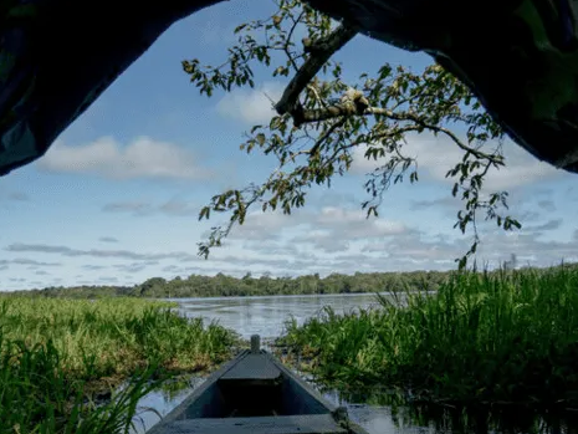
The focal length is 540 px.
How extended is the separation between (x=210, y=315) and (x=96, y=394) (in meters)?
17.7

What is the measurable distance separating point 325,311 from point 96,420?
6749mm

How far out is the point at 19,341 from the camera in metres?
3.67

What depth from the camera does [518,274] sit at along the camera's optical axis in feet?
22.5

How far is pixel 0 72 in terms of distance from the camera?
158 centimetres

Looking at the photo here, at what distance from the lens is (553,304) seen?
5.77 meters

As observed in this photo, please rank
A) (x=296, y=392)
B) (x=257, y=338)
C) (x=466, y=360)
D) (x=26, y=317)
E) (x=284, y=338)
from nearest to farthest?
1. (x=296, y=392)
2. (x=466, y=360)
3. (x=257, y=338)
4. (x=26, y=317)
5. (x=284, y=338)

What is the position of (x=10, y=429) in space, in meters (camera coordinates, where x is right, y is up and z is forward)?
(-1.44, -1.10, 2.74)

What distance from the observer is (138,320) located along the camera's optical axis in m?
8.58

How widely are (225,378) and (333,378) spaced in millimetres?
1871

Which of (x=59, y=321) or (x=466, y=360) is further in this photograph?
(x=59, y=321)

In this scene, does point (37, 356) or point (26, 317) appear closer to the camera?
point (37, 356)

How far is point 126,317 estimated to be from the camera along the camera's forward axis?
8.88m

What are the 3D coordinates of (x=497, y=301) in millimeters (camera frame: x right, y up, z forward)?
(2167, -878, 5699)

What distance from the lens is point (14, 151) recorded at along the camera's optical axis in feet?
6.47

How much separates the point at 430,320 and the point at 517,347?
3.51ft

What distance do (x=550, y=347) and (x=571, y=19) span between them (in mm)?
3876

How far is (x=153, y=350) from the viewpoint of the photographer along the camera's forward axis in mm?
7185

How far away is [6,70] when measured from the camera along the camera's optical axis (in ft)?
5.25

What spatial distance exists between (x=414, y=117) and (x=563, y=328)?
147 inches

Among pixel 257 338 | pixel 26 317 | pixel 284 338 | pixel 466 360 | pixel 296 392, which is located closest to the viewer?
pixel 296 392

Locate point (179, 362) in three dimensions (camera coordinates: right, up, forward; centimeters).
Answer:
(-143, -190, 702)

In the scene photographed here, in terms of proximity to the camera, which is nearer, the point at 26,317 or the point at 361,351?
the point at 361,351
